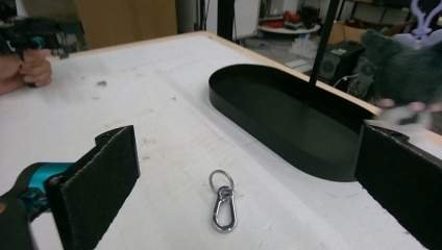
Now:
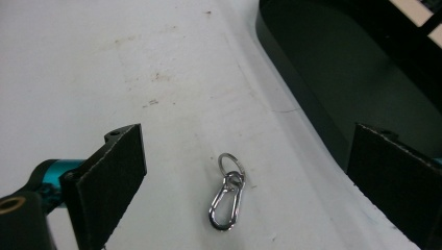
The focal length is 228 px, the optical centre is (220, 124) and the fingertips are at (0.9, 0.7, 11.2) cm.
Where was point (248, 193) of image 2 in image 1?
[239, 201]
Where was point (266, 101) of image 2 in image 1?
[232, 141]
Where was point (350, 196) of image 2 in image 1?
[312, 184]
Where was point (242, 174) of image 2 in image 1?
[231, 186]
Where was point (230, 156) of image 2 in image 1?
[220, 171]
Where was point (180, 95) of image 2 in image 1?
[167, 149]
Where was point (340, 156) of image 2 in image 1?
[296, 160]
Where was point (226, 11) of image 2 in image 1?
[187, 95]
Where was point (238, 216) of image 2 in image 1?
[236, 218]
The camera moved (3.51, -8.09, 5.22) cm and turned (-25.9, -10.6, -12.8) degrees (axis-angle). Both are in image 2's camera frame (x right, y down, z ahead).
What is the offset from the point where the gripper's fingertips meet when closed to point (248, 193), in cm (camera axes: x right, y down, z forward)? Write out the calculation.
Match in image 1: (239, 201)
Lens distortion: small
Corrected for the turn = (239, 201) rotated by (25.9, 10.6, 12.8) degrees = (275, 103)
Shift in y = 103 - 193 = -90 px
Pixels from centre = 103 - 124 = -21 px
Depth = (focal length * move down - pixels from centre * move ahead) / shift = (228 * (-8.09) - (-21) * 5.22) / (-90) = (-1844.52 - (-109.62)) / (-90) = -1734.9 / (-90) = 19.3 cm
Right of the camera = (x - centre x) * depth / focal length = (248 - 220) * 19.3 / 228 = 2.4 cm
Down from the camera = (y - centre y) * depth / focal length = (193 - 124) * 19.3 / 228 = 5.8 cm
From the fingertips = (right, down, depth) - fingertips = (2.4, 5.8, 19.3) - (0.9, 0.7, 11.2) = (1.5, 5.1, 8.1) cm
Between the fingers? no
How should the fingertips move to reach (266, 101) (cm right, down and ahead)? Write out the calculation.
Match in image 1: (232, 141)
Lens distortion: small
Corrected for the turn = (232, 141) rotated by (25.9, 10.6, 12.8) degrees = (286, 41)
Shift in y = 41 - 101 = -60 px
Pixels from centre = 41 - 124 = -83 px
Depth = (focal length * move down - pixels from centre * move ahead) / shift = (228 * (-8.09) - (-83) * 5.22) / (-60) = (-1844.52 - (-433.26)) / (-60) = -1411.26 / (-60) = 23.5 cm
Right of the camera = (x - centre x) * depth / focal length = (266 - 220) * 23.5 / 228 = 4.7 cm
Down from the camera = (y - centre y) * depth / focal length = (101 - 124) * 23.5 / 228 = -2.4 cm
From the fingertips = (right, down, depth) - fingertips = (4.7, -2.4, 23.5) - (0.9, 0.7, 11.2) = (3.8, -3.1, 12.3) cm
Between the fingers? no
